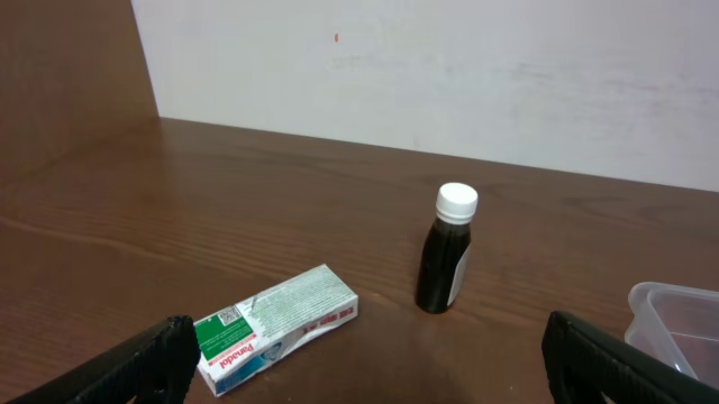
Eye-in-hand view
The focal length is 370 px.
i need the depth for the bottle near (445, 260)
Give it in metres. No need to be exact. Tell me briefly.
Somewhere near 0.29 meters.
Tell me how wide the bottle near (445, 260) is. Give it in metres. No need to be exact. Tell me briefly.
0.03 meters or so.
